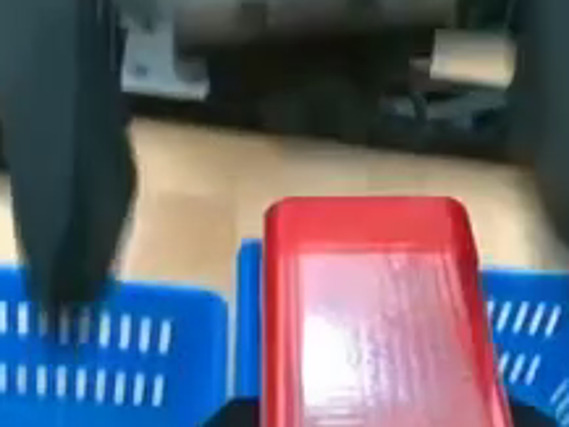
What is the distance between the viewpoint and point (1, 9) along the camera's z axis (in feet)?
0.408

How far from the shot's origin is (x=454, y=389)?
0.292 ft

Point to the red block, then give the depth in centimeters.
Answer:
(394, 423), 8.6 centimeters

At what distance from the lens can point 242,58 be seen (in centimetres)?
17.2

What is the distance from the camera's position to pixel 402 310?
9.7 cm

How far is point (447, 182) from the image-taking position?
489mm

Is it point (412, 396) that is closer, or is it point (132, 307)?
point (412, 396)

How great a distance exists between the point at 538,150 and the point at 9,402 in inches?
9.94

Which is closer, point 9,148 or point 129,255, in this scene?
point 9,148

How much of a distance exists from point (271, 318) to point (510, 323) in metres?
0.264

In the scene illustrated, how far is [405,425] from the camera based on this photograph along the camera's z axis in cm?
8.6

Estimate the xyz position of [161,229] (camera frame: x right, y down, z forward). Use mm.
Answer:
(-59, 8, 409)

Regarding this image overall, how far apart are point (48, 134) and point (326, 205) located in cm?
3.7

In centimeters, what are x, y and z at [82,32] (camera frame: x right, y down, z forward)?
(-2.9, -2.6, 12.6)

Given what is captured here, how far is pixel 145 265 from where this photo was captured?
386mm

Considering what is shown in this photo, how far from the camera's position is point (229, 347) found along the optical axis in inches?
11.46

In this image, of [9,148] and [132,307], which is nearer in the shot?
[9,148]
